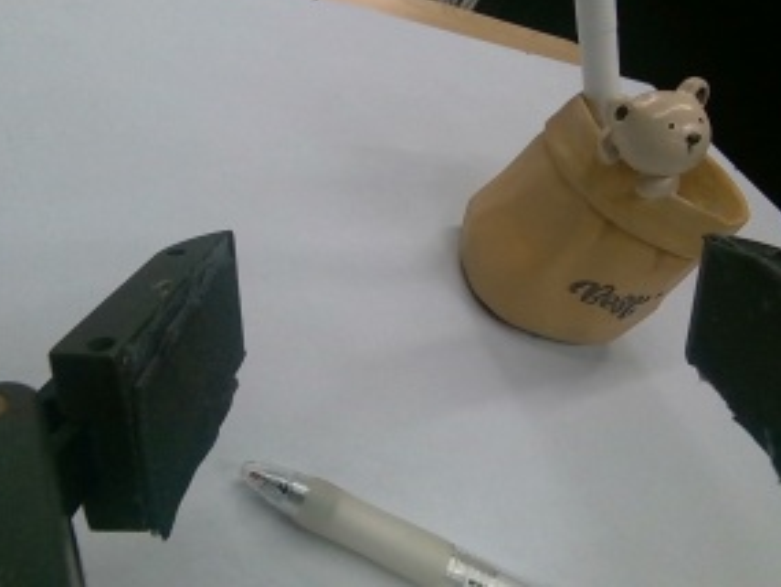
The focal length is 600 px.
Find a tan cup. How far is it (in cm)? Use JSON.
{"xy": [582, 250], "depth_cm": 20.4}
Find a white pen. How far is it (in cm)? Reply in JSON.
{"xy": [382, 538], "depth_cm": 14.2}
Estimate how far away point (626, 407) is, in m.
0.234
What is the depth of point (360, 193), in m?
0.248
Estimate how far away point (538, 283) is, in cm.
21.4
